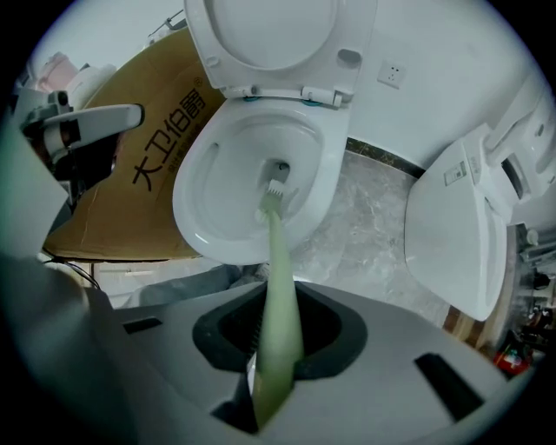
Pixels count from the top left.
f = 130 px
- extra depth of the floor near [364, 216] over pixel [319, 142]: 29.8 centimetres
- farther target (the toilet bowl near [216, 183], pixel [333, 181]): the toilet bowl near [216, 183]
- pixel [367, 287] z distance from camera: 50.7 centimetres
